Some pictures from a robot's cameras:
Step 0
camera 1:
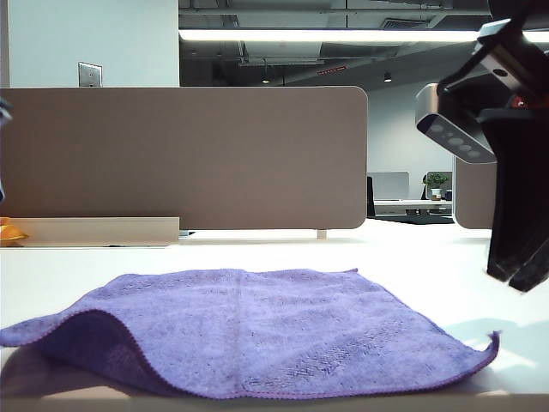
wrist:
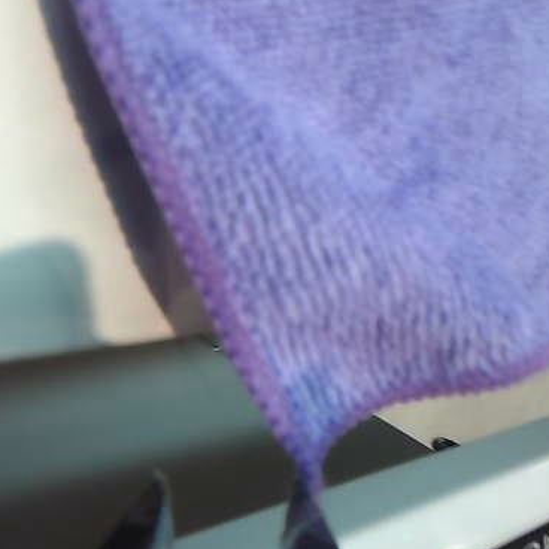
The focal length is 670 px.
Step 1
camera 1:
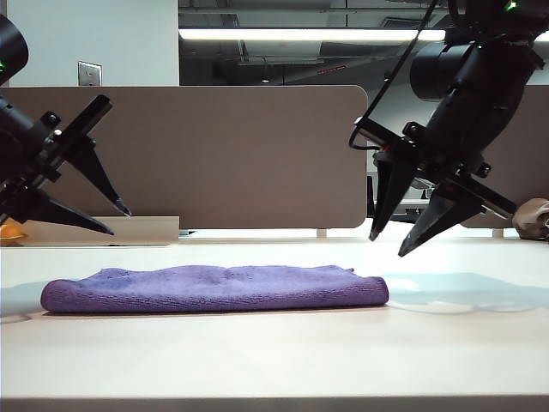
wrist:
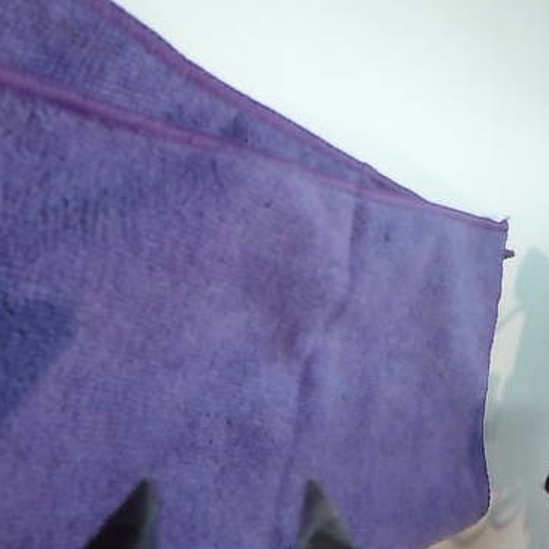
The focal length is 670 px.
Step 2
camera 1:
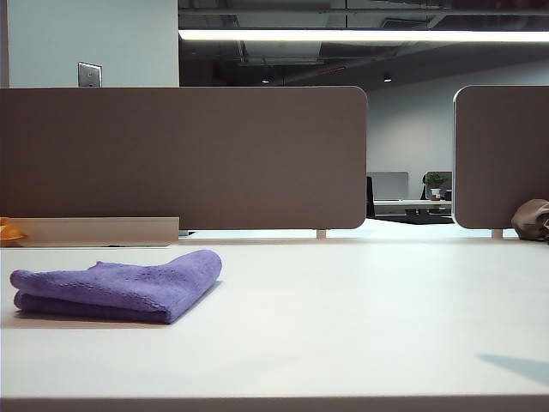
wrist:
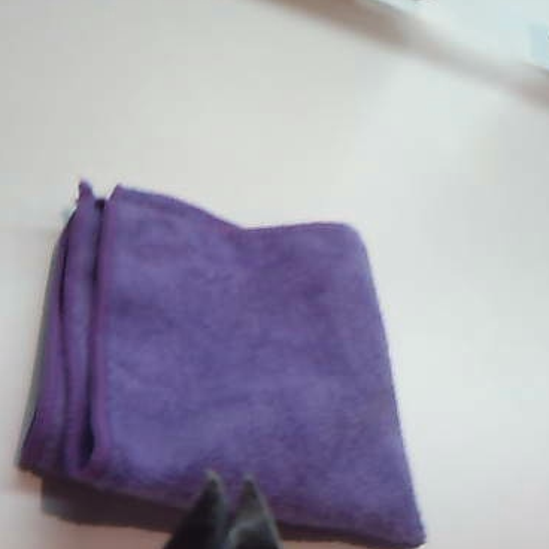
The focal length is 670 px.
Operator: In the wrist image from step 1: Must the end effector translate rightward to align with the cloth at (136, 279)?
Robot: No
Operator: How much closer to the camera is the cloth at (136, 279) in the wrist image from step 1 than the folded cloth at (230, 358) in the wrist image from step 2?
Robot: 11.9 centimeters
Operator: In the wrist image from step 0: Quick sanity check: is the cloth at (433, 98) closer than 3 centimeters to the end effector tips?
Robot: No
